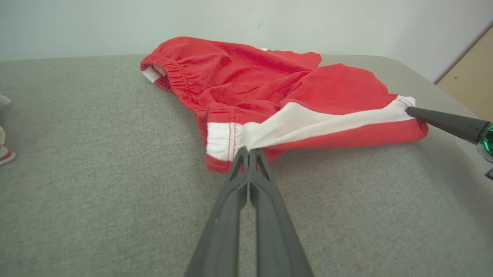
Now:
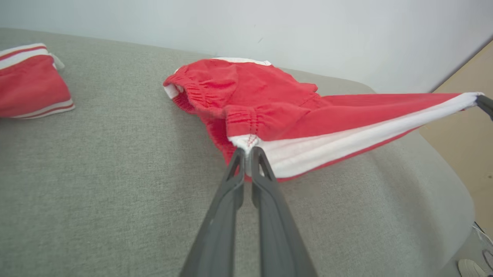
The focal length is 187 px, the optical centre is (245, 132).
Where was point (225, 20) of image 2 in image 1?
[215, 9]
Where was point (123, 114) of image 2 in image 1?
[79, 154]
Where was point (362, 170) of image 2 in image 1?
[416, 175]
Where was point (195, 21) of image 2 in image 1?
[180, 17]
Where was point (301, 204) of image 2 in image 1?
[342, 251]
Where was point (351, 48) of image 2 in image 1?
[368, 16]
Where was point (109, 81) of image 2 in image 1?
[66, 110]
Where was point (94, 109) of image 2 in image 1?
[41, 153]
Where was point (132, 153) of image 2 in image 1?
[86, 214]
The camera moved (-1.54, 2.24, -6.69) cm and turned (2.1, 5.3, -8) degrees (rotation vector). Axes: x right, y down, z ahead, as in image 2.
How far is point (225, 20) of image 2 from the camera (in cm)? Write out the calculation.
Same point in image 1: (215, 9)
Lens distortion: small
Corrected for the turn = (215, 9) rotated by (-2.1, -5.3, 8) degrees = (215, 13)
Parallax in x = 215 − 225 = -10 px
Pixels from centre = 215 − 245 = -30 px
Depth = (focal length × move right − pixels from centre × move ahead) / parallax = (187 × (-1.54) − (-30) × (-6.69)) / (-10) = (-287.98 − 200.7) / (-10) = -488.68 / (-10) = 48.9 cm
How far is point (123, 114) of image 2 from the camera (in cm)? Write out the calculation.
Same point in image 1: (79, 154)
Lens distortion: too large to triangulate
Depth by eye ≈ 19.5 cm
